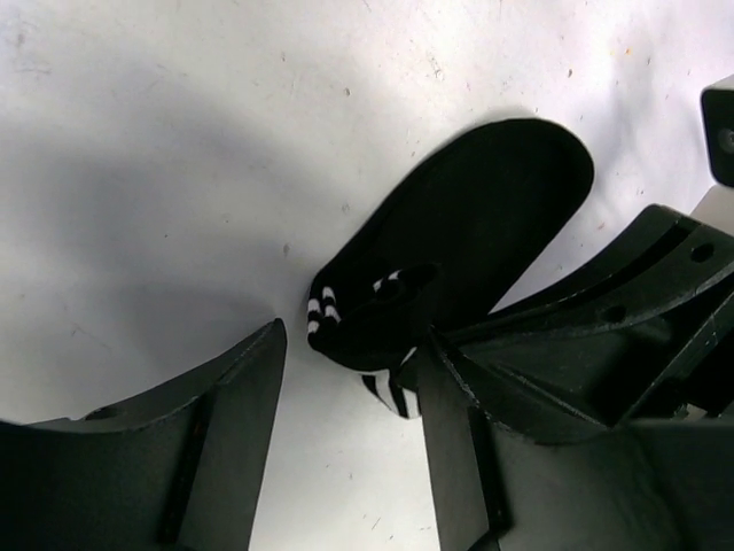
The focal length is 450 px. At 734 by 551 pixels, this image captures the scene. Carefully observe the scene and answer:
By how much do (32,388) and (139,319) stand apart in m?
0.031

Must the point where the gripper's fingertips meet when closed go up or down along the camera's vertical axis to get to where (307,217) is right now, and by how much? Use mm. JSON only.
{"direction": "up", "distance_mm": 37}

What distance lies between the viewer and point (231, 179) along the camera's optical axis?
0.402 feet

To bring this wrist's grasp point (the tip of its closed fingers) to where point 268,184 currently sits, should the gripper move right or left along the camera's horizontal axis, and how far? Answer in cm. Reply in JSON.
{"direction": "left", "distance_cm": 2.2}

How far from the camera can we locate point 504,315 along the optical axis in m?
0.176

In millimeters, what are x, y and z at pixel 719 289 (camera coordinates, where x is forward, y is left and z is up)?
(144, -115, -4)

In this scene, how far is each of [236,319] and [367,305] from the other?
4.2 cm

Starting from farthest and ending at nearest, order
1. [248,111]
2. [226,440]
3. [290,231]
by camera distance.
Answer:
[290,231] > [248,111] > [226,440]

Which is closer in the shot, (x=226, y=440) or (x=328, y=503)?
(x=226, y=440)

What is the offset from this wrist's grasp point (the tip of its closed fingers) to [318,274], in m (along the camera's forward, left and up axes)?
(0.004, 0.010, 0.019)

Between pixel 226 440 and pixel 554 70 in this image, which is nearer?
pixel 226 440

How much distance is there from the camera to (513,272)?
211 millimetres

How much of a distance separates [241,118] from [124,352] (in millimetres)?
73

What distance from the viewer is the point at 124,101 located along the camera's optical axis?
3.97 inches

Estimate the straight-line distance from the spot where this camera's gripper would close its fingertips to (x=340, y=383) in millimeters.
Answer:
43

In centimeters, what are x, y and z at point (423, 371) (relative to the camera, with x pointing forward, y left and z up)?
(13.1, -1.7, -2.7)

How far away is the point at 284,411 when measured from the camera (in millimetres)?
173

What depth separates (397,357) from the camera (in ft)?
0.527

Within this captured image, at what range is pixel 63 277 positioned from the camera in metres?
0.109

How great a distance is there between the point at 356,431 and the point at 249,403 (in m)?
0.107

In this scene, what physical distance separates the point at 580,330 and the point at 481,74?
0.319ft

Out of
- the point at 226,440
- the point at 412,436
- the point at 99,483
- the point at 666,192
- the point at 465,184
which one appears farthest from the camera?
the point at 666,192

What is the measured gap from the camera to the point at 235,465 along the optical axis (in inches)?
3.79

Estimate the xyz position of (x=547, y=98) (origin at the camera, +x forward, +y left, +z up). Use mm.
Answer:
(186, -76, 75)

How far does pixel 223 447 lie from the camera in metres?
0.087

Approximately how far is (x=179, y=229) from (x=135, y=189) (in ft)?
0.048

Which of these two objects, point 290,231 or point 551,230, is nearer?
point 290,231
